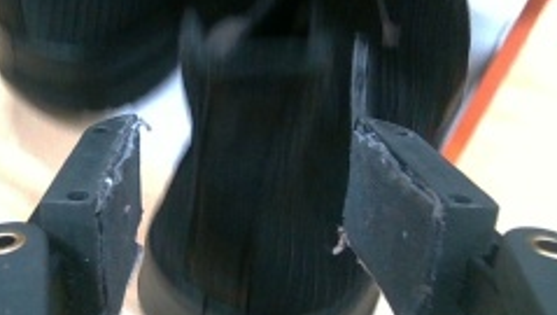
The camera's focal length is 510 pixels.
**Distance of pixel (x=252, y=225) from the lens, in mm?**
Approximately 157 millimeters.

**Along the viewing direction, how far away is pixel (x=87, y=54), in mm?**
Approximately 224 millimeters.

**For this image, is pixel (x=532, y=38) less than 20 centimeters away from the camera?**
No.

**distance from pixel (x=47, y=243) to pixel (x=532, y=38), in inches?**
Approximately 13.6 inches.

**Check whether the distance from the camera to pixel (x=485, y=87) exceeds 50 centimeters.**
No.

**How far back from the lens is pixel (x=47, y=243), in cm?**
Approximately 6.7 centimeters.

